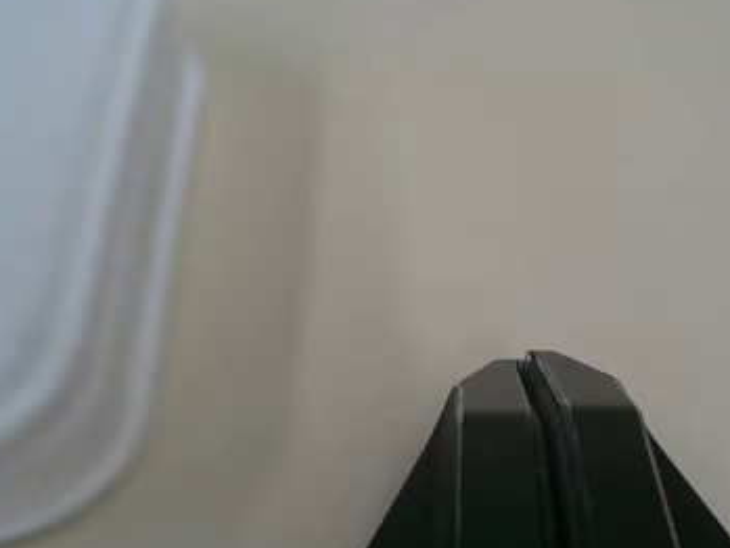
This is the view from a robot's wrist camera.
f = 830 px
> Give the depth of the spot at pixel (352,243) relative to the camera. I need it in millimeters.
~123 mm.
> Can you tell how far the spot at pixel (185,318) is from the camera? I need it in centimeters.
~11.3 cm.
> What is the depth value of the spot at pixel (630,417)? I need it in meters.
~0.069 m.
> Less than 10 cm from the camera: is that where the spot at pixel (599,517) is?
Yes.
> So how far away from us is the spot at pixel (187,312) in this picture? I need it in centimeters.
~11.4 cm.
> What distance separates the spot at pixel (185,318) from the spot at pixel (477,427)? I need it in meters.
~0.055 m.
